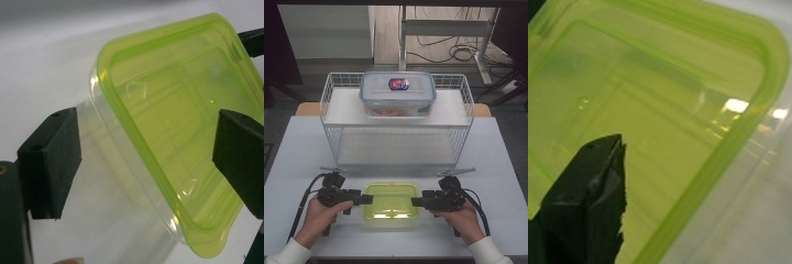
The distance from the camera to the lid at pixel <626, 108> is 21.0 cm.
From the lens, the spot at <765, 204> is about 14.6 cm away.
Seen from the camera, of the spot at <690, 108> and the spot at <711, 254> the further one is the spot at <690, 108>.
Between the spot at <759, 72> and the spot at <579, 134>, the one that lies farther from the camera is the spot at <579, 134>.
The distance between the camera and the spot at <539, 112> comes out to 25.0 cm.
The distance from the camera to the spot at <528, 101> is 26.2 cm.
